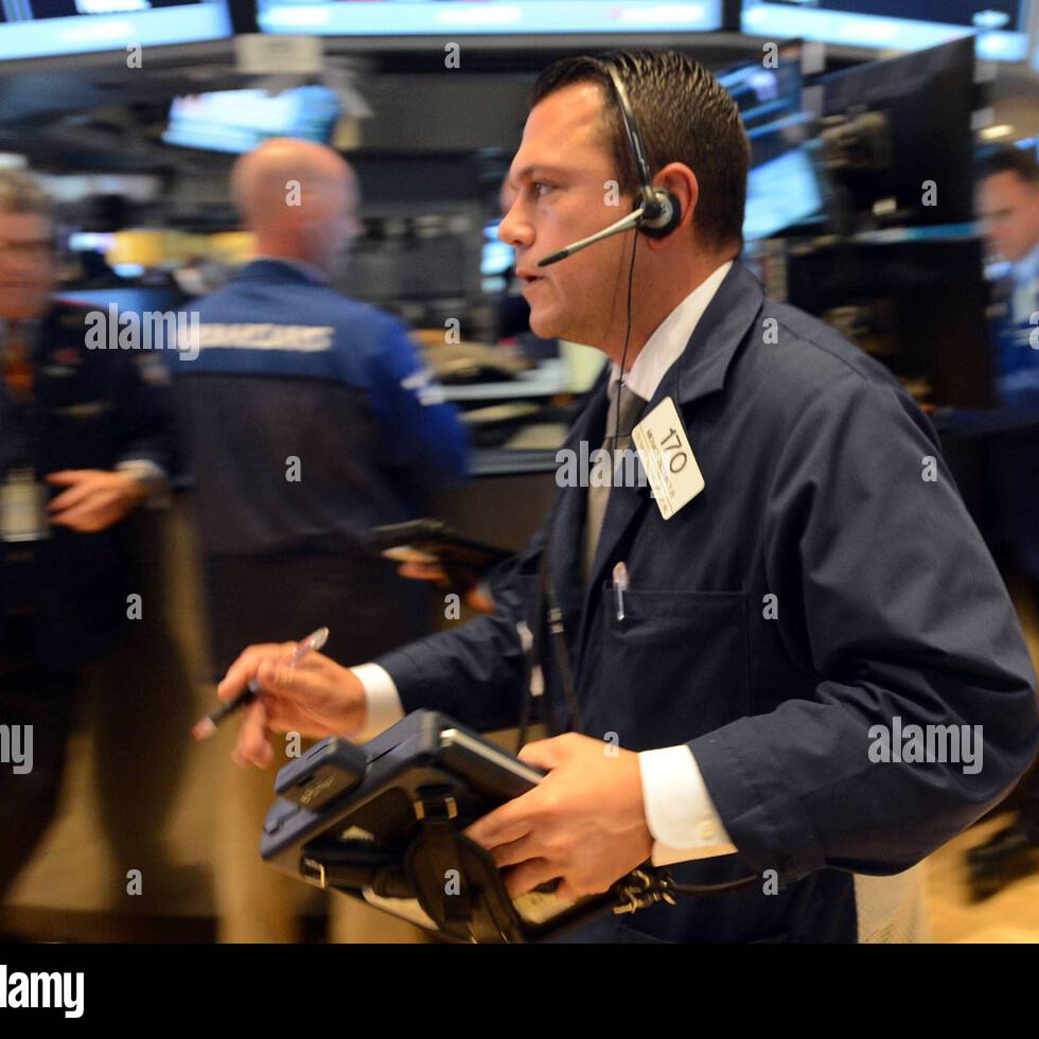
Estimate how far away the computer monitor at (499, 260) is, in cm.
394.1
